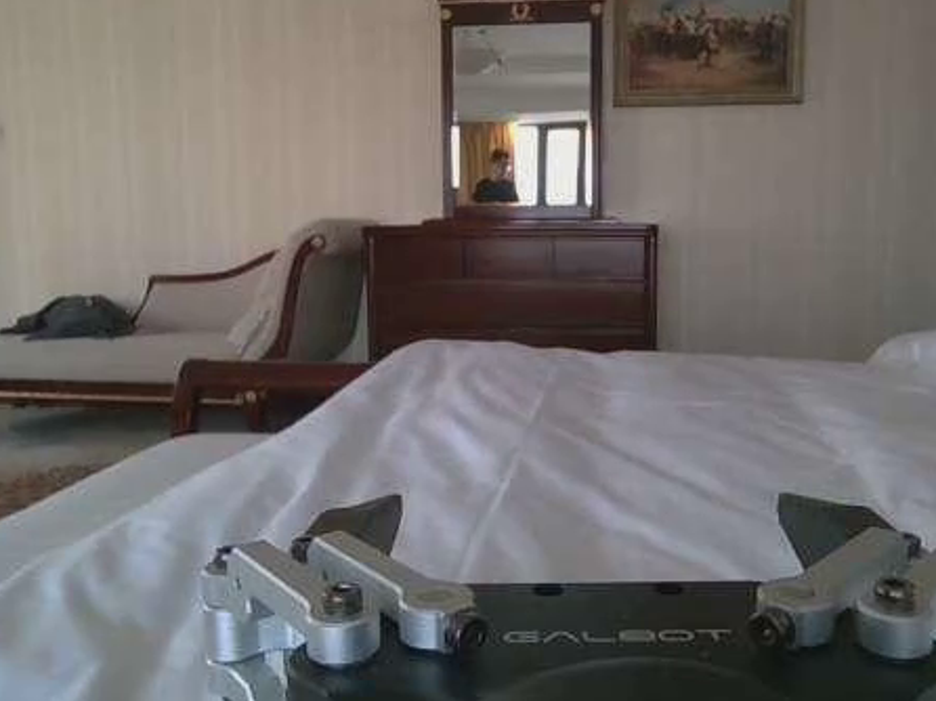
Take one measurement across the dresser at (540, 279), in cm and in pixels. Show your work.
True size ≈ 113.3 cm
Opposite edges: (365, 285), (655, 276)
Size in the image = √((655 - 365)² + (285 - 276)²) = 290 px
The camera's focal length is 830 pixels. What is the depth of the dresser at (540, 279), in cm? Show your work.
Depth = focal length × true size / size in the image = 830 × 113.3 / 290 = 324.3 cm
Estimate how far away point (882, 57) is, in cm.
342.0
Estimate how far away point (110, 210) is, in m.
3.82
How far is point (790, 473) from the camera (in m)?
0.90
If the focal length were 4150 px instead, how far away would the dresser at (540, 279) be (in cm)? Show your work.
Depth = focal length × true size / size in the image = 4150 × 113.3 / 290 = 1621.4 cm
